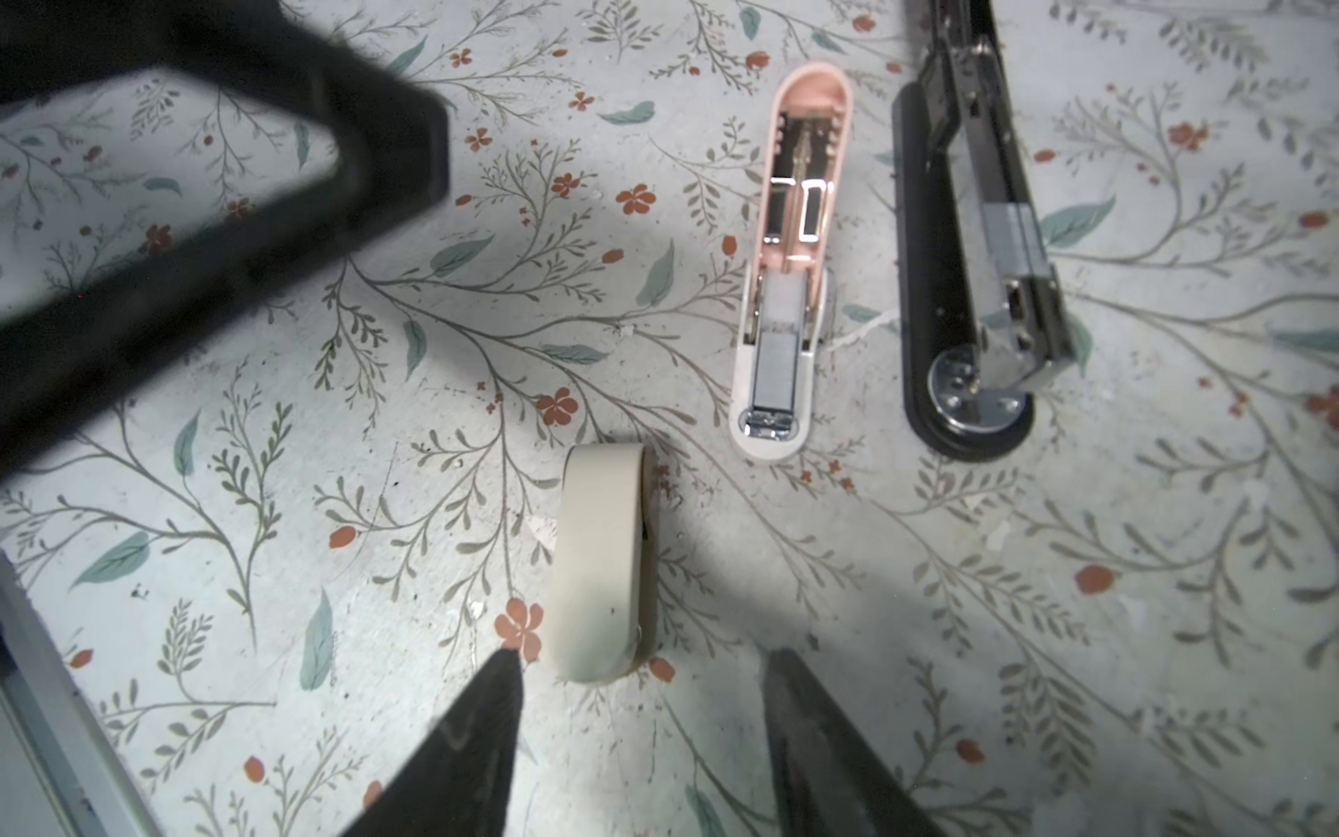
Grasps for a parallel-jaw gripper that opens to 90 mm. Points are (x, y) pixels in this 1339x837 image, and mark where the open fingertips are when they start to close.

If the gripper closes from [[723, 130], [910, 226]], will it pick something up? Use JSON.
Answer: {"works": true}

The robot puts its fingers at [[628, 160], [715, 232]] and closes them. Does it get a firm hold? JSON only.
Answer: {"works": false, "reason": "misses"}

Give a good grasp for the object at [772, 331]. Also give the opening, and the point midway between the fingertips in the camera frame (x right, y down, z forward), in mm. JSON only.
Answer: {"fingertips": [[709, 329], [849, 342]], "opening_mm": 49, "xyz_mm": [47, -24, 168]}

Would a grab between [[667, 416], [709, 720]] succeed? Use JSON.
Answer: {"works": false, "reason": "slips"}

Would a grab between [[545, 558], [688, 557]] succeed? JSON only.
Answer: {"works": true}

